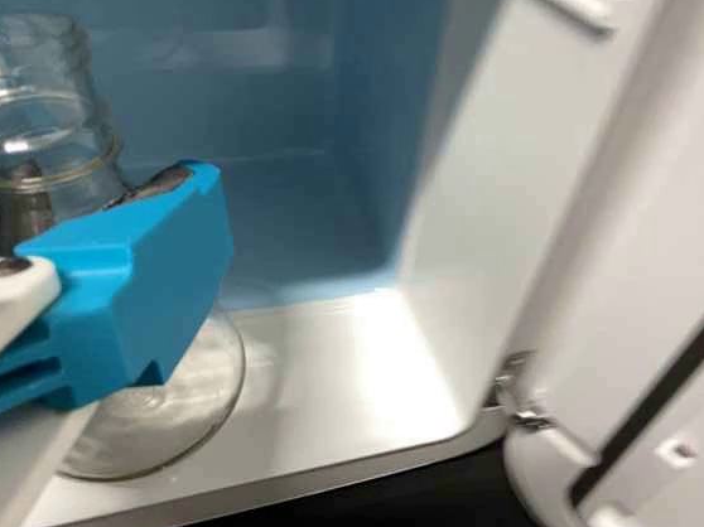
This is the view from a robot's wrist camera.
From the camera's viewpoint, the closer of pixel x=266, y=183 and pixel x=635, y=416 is pixel x=635, y=416.
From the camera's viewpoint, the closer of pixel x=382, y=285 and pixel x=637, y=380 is pixel x=637, y=380.
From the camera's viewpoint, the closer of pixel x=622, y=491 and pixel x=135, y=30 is pixel x=622, y=491.
